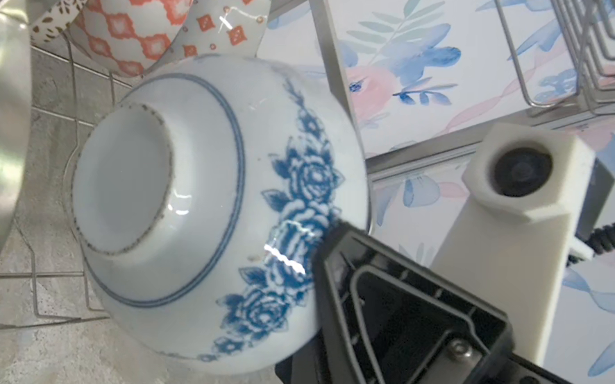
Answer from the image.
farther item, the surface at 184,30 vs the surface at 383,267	the surface at 184,30
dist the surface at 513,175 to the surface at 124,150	0.157 m
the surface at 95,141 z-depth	0.145 m
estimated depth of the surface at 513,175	0.222 m
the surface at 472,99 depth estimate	0.853 m
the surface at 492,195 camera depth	0.223 m
